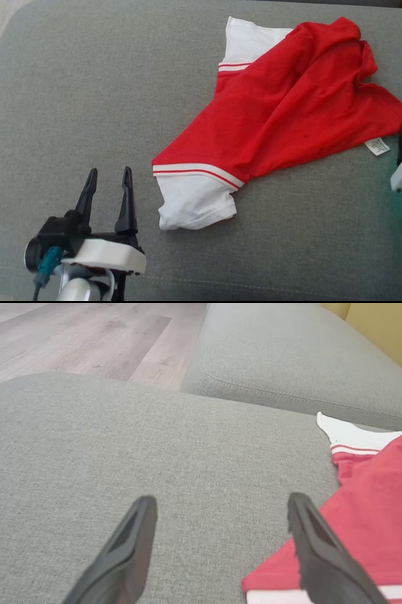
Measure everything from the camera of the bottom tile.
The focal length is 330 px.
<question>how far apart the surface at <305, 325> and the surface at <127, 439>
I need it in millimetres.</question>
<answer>824 millimetres.</answer>
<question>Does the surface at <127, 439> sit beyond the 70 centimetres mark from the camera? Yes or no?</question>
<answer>No.</answer>
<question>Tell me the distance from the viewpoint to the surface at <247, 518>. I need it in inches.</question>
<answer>9.7 inches.</answer>
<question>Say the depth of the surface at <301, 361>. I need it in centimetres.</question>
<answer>68.0 centimetres.</answer>
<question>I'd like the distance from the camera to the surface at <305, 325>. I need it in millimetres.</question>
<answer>964 millimetres.</answer>
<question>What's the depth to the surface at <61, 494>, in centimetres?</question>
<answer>24.8 centimetres.</answer>
